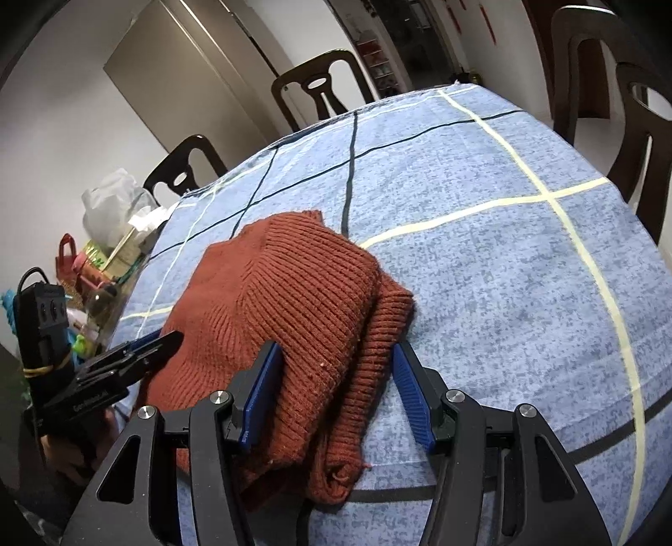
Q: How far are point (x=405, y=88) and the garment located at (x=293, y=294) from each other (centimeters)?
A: About 335.9 cm.
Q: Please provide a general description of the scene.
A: A black gripper with blue pads on its jaws is positioned at a knitted, rust-coloured item lying on a cloth-covered table. Dark chairs with openwork backs stand around the table, and assorted household items are gathered at the left. Pale walls and a large beige panelled unit are visible in the background.
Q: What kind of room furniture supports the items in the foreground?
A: A table
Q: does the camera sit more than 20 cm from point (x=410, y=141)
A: Yes.
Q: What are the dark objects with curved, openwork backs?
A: Chairs
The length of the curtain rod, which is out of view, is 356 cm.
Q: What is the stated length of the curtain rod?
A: 356 cm
